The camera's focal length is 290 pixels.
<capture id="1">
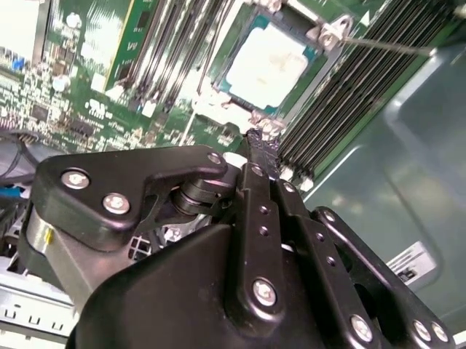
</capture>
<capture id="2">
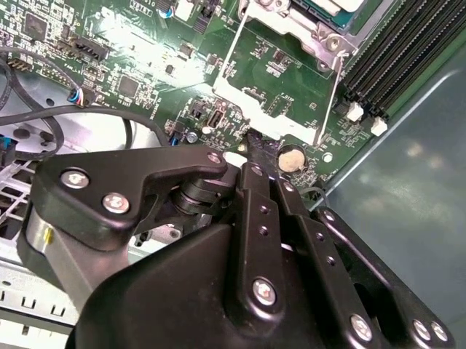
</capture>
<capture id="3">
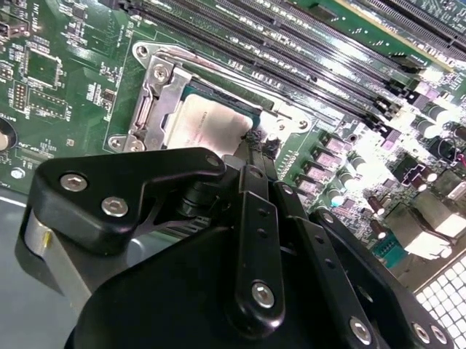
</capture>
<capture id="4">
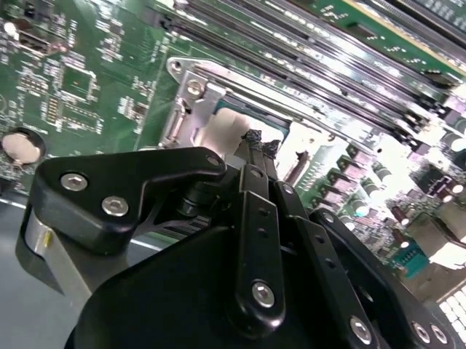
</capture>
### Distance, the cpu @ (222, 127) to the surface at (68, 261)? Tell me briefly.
Somewhere around 10.5 cm.

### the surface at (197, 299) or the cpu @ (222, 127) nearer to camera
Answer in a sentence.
The nearer one is the surface at (197, 299).

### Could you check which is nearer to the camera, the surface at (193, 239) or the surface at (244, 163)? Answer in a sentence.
The surface at (193, 239) is nearer.

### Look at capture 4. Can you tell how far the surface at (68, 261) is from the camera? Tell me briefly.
Maybe 6.7 cm.

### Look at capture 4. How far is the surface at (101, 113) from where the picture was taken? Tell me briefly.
Maybe 15.9 cm.

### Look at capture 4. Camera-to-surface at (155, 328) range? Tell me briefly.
Estimated at 5.3 cm.

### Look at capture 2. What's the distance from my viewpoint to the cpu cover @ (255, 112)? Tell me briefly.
Looks like 13.8 cm.

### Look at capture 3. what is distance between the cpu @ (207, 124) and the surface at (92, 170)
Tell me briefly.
Just about 8.5 cm.

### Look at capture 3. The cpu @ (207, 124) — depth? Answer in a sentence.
It's 15.6 cm away.

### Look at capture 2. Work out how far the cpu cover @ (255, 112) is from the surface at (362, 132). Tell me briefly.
Looks like 10.5 cm.

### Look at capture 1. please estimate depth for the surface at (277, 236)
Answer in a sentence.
It's 8.4 cm away.

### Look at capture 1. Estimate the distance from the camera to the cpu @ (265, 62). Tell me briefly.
Estimated at 18.7 cm.

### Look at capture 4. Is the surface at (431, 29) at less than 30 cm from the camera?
yes

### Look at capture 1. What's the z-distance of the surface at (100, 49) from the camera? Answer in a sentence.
I'd estimate 19.1 cm.

